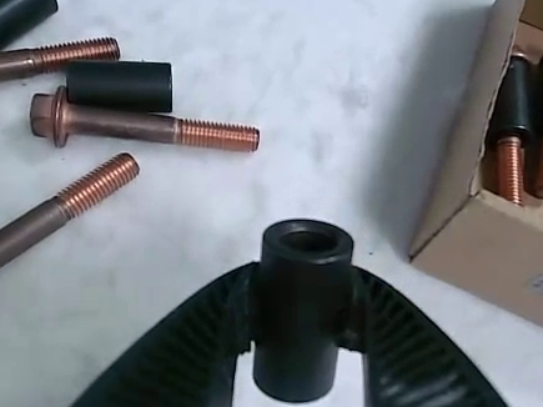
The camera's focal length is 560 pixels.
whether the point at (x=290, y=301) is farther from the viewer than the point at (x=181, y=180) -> No
